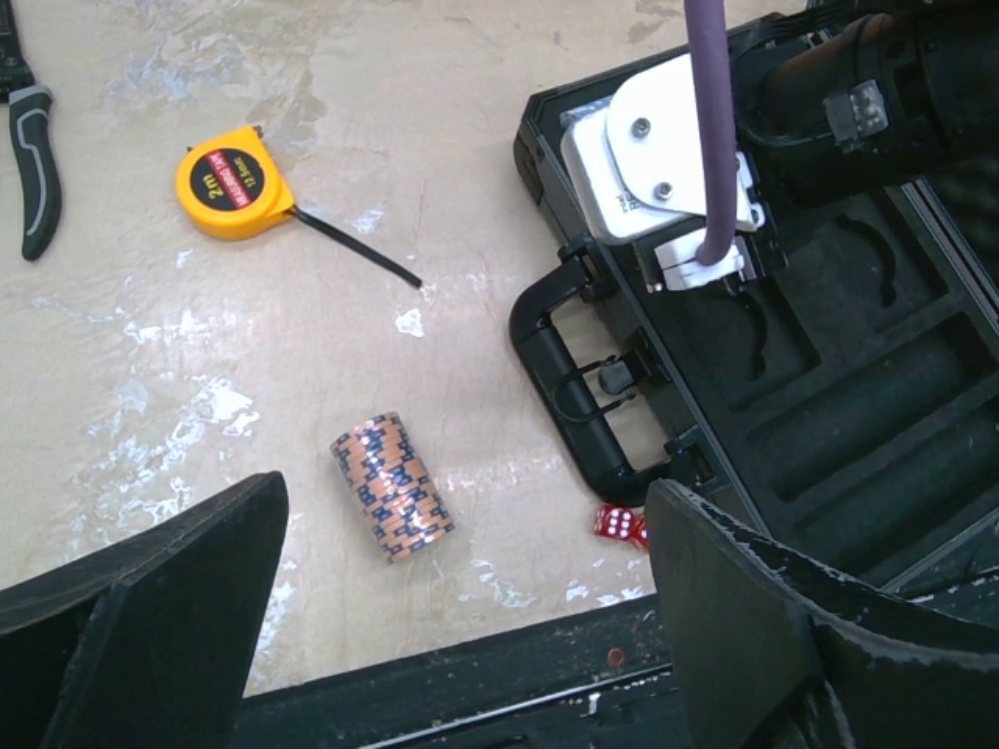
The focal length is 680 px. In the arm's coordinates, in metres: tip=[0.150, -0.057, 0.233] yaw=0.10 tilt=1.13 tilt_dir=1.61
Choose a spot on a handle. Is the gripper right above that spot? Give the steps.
Handle: pixel (28, 100)
Spot straight below the gripper: (423, 536)
Error right in the picture ≈ -0.233 m
Error up in the picture ≈ 0.237 m
Picture right, in the arm's axes = (cos(yaw), sin(yaw)) = (cos(0.10), sin(0.10)) = (0.995, 0.100)
Picture up, in the arm's axes = (-sin(yaw), cos(yaw)) = (-0.100, 0.995)
Move = error right · picture right + error up · picture up = -0.233 · (0.995, 0.100) + 0.237 · (-0.100, 0.995) = (-0.256, 0.213) m
Goal = tip + move = (0.150, -0.057) + (-0.256, 0.213) = (-0.106, 0.156) m
Distance to move = √((-0.256)² + 0.213²) = 0.333 m
Lined up (within 0.02 m)? 0.333 ≥ 0.02, so no
